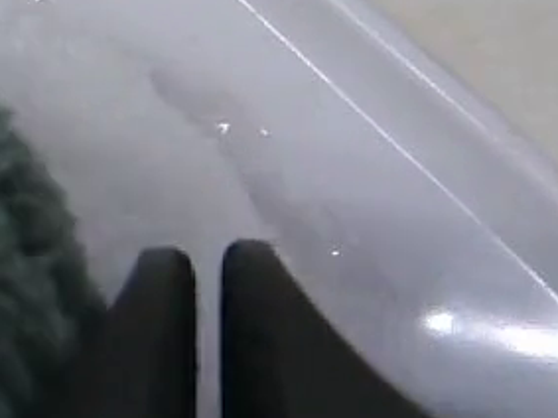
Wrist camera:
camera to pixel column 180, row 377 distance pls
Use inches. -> about 3.6 inches
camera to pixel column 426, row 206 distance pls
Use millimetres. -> about 241 millimetres
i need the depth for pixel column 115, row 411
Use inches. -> about 3.1 inches
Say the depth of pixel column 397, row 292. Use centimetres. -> about 24.1 centimetres
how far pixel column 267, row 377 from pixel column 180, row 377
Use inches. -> about 0.4 inches
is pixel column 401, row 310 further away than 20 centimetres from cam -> yep
